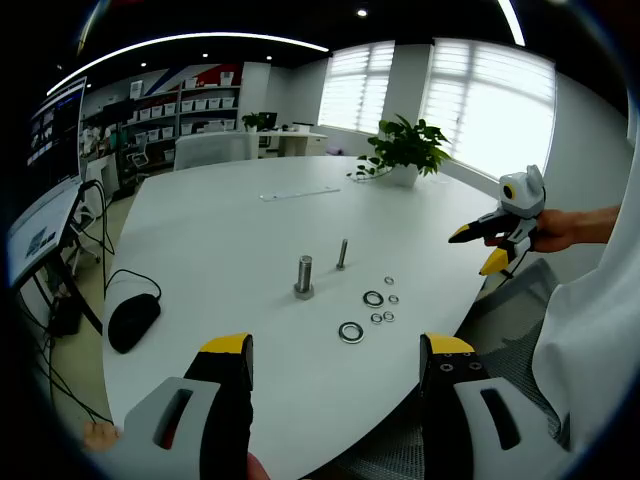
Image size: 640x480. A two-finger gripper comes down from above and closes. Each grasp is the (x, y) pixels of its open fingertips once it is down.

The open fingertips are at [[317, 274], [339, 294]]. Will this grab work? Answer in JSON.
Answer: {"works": false, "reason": "finger_hits_object"}

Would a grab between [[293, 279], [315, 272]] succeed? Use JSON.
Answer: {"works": true}

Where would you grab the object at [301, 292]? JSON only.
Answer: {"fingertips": [[293, 268], [317, 282]]}

